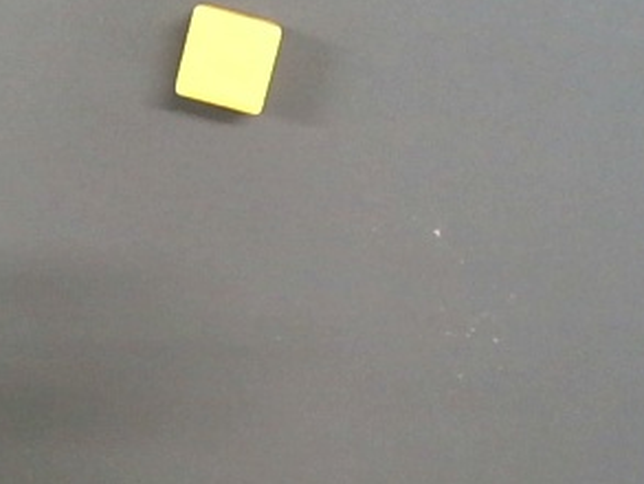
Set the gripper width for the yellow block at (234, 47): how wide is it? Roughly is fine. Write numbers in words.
Forty-eight millimetres.
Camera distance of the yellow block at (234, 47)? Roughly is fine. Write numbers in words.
Four hundred sixty-five millimetres.
